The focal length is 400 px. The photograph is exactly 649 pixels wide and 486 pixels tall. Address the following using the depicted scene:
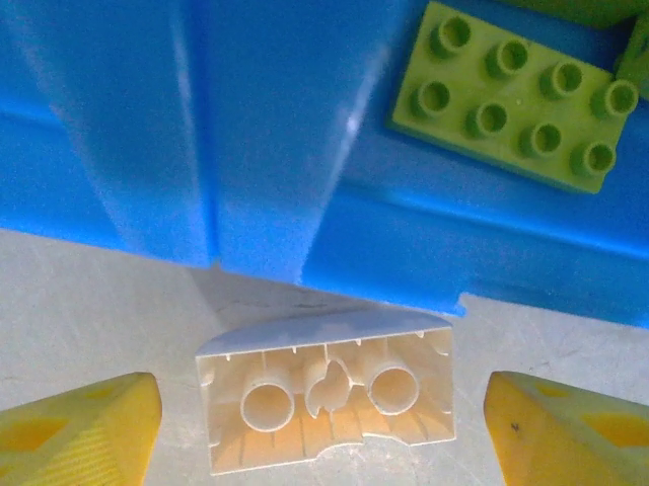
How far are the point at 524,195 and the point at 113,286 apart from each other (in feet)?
0.40

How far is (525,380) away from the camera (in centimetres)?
8.3

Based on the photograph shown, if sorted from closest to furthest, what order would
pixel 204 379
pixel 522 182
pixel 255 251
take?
pixel 255 251, pixel 204 379, pixel 522 182

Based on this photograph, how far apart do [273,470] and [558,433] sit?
0.09 m

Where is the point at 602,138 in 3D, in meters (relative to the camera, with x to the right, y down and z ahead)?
(0.078, -0.029, 0.108)

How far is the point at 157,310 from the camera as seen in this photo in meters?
0.11

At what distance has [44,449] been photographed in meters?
0.06

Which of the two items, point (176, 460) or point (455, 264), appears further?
point (176, 460)

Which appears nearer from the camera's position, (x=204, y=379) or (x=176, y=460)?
(x=204, y=379)

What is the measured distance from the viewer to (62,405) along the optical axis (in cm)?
7.3

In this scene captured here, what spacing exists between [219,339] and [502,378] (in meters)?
0.07

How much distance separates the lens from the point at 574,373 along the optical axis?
13.1cm

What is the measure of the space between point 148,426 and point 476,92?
0.11m

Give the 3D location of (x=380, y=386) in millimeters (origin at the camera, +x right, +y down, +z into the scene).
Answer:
(16, 37, 102)

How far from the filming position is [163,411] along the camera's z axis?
118 mm

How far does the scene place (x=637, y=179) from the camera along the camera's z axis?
121 mm

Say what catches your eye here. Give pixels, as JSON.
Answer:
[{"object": "bright blue three-compartment plastic bin", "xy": [265, 133]}]

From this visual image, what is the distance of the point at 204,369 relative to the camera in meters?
0.10
